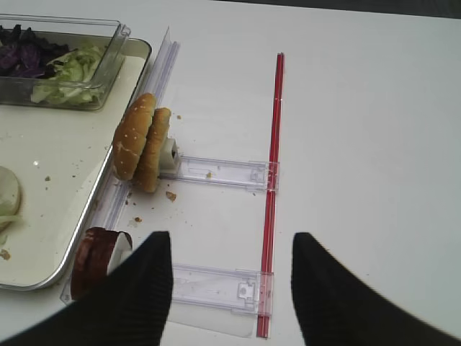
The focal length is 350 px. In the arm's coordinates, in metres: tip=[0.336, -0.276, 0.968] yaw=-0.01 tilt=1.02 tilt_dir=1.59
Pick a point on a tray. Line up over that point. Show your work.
Tray: pixel (55, 149)
Spot straight below the gripper: below the image
Offset right in the image ≈ -0.213 m
Offset up in the image ≈ 0.214 m
Image right, in the arm's axes = (cos(yaw), sin(yaw)) = (cos(-0.01), sin(-0.01)) = (1.000, -0.010)
Image up, in the arm's axes = (-sin(yaw), cos(yaw)) = (0.010, 1.000)
Move = offset right × image right + offset up × image up = -0.213 × (1.000, -0.010) + 0.214 × (0.010, 1.000) = (-0.211, 0.216) m
New position = tip + move = (0.336, -0.276) + (-0.211, 0.216) = (0.125, -0.060) m
Distance to move = √((-0.211)² + 0.216²) = 0.302 m
Lined up before moving (within 0.02 m)? 0.302 ≥ 0.02, so no
